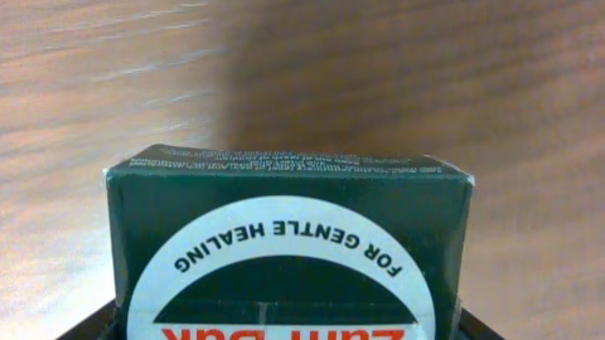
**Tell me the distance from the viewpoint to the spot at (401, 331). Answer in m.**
0.073 metres

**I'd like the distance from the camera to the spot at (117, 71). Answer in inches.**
4.9 inches

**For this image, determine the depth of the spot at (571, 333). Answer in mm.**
137 millimetres

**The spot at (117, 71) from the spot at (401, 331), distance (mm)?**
109 millimetres

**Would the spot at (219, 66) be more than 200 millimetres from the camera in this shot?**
No

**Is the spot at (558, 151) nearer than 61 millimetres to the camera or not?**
No

